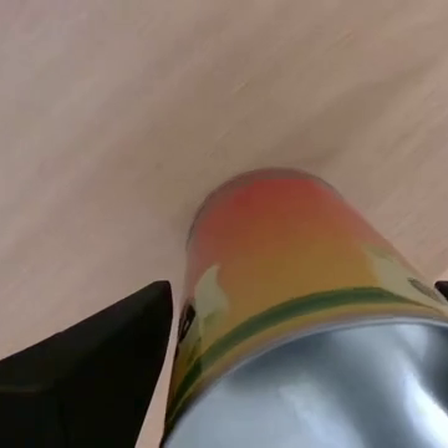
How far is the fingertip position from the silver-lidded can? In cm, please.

The straight-line distance between the gripper tips and the silver-lidded can is 3.8 centimeters.

